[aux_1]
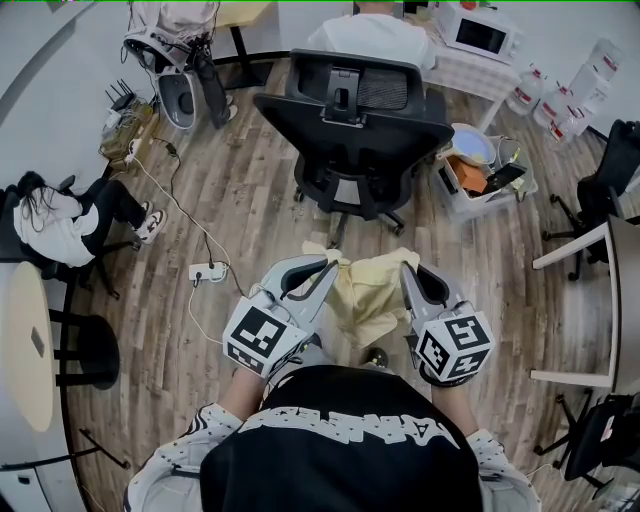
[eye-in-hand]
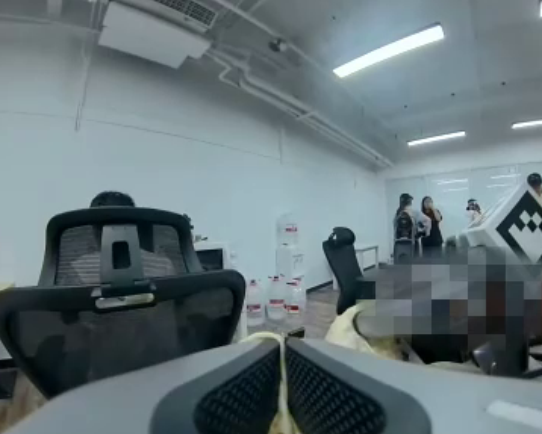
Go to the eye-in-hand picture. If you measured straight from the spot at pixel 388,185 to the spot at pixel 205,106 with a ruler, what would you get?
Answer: 5.27 m
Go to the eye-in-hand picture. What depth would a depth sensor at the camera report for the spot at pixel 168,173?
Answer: 2.29 m
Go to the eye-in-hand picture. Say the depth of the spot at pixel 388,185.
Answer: 5.93 m
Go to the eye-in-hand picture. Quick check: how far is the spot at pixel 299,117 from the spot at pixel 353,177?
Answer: 2.59 m
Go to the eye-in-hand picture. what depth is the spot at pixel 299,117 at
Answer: 3.21 m
